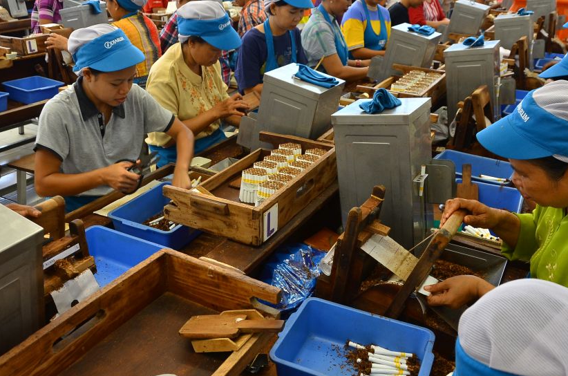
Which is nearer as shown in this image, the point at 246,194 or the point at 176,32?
the point at 246,194

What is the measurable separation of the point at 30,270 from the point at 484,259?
1.92 metres

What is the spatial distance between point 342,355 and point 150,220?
1.14m

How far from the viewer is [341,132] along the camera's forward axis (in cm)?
235

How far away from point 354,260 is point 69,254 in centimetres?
104

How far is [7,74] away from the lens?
5.28 meters

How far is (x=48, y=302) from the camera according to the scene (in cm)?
159

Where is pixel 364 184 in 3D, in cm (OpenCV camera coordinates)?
(37, -2, 240)

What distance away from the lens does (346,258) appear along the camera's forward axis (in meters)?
1.99

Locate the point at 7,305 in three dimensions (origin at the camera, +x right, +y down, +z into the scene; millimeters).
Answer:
(-696, 297, 1281)

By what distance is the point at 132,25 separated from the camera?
454 cm

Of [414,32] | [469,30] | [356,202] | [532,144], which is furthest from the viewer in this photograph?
[469,30]

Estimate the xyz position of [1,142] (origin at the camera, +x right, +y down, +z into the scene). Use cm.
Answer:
(-365, -59, 650)

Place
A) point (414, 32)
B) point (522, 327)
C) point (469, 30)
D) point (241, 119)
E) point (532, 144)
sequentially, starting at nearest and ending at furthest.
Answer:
point (522, 327)
point (532, 144)
point (241, 119)
point (414, 32)
point (469, 30)

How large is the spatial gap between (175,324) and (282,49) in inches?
113

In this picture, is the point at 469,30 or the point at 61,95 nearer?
the point at 61,95

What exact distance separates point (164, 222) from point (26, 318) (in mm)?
1127

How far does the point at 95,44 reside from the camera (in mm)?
2367

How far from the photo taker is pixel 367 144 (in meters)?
2.32

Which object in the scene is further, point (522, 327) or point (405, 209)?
point (405, 209)

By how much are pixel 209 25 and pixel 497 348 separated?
2.65 m

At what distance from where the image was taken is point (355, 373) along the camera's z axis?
6.03 feet

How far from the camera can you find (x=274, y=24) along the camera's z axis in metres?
3.98
